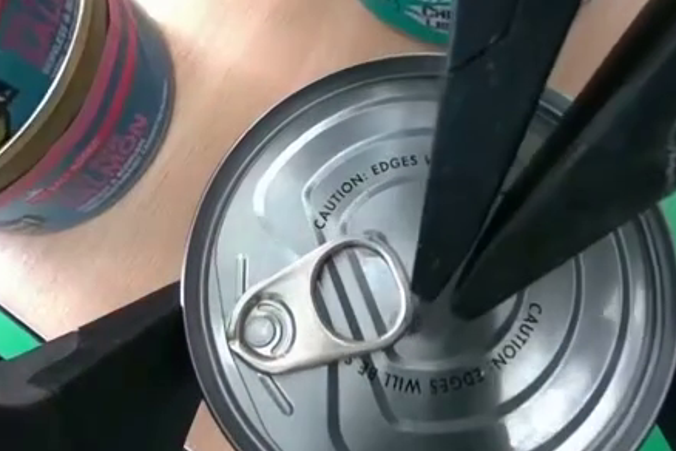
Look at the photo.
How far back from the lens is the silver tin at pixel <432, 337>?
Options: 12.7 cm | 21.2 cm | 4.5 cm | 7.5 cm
7.5 cm
